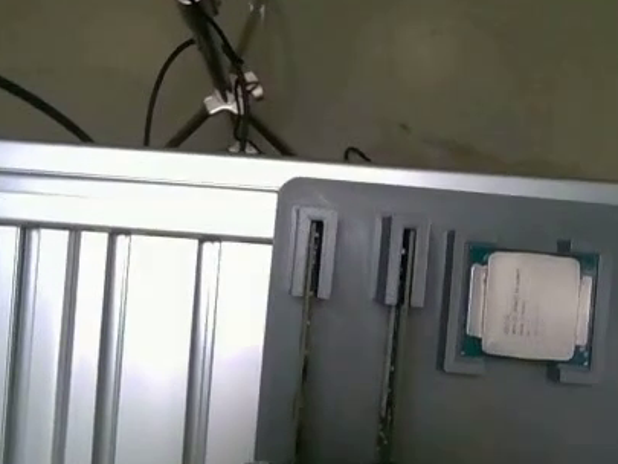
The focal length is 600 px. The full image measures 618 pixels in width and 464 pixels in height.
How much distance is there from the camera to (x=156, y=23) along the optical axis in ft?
3.67

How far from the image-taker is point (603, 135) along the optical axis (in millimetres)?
1164

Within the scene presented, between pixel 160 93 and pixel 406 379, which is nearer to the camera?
pixel 406 379

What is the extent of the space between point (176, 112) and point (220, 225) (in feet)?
2.92

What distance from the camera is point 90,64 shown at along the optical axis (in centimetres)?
110.5

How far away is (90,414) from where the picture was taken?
9.98 inches

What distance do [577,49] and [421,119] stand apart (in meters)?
0.33

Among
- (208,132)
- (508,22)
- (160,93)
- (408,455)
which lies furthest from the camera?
(508,22)

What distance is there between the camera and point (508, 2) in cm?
117.5

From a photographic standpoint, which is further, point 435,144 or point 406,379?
point 435,144

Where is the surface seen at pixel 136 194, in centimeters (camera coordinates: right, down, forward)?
(-7.6, -1.6, 26.2)

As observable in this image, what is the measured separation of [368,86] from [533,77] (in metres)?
0.31

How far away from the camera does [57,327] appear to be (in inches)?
10.05

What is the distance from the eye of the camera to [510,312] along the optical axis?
9.59 inches

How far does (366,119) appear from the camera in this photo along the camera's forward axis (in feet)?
3.73

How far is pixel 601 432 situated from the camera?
25.5 centimetres

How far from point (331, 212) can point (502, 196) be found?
0.08 metres

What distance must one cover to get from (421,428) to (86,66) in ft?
3.43

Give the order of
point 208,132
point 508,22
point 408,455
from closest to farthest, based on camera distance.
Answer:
1. point 408,455
2. point 208,132
3. point 508,22

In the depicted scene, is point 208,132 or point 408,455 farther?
point 208,132

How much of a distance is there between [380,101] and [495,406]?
94.6 centimetres

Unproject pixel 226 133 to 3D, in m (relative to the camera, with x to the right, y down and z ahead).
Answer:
(-0.141, -0.167, 1.023)

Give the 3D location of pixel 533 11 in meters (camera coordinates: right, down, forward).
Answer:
(0.424, -0.418, 1.177)
